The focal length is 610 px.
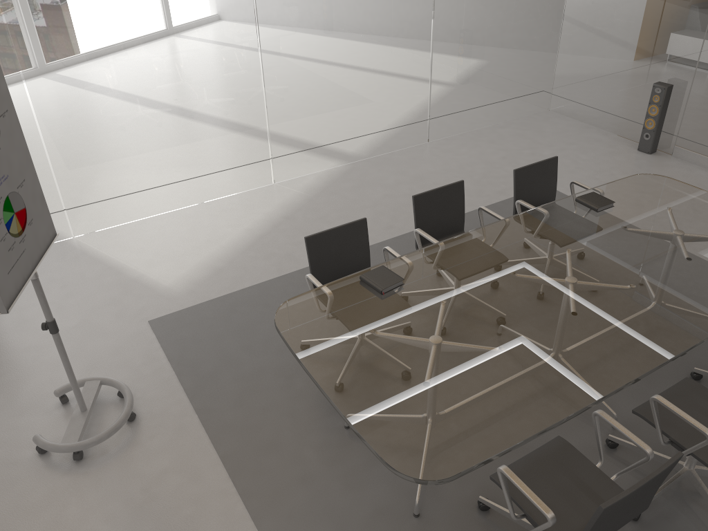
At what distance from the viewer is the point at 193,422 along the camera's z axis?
344 centimetres

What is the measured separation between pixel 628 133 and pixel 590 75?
81 cm

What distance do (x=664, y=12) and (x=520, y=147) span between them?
1.82m

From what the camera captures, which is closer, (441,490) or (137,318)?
(441,490)

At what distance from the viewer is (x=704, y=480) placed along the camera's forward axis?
9.93 feet

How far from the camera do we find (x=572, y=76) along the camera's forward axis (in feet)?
23.4

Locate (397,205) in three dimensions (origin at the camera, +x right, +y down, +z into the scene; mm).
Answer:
(393, -550, 5576)

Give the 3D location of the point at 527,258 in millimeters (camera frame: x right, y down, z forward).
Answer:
(971, -41, 3439)

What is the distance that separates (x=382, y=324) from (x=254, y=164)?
129 inches

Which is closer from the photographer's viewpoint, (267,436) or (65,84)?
(267,436)

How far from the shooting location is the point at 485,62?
22.0 ft

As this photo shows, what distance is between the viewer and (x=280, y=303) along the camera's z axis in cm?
436

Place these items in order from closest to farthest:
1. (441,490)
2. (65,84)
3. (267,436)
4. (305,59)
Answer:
(441,490)
(267,436)
(65,84)
(305,59)

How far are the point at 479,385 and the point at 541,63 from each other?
5623mm

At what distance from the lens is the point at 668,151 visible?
636 centimetres

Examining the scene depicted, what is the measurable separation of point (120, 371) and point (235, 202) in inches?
90.5

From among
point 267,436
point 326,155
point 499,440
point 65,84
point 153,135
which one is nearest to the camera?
point 499,440

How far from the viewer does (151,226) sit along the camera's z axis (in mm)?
5358

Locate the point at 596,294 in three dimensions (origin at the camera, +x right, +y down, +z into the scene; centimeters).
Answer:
(124, 15, 314)

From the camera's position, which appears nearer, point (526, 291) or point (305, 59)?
point (526, 291)

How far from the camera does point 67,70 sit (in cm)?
462

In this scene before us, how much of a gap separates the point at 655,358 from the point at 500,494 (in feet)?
3.20

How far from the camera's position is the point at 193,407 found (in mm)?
3527
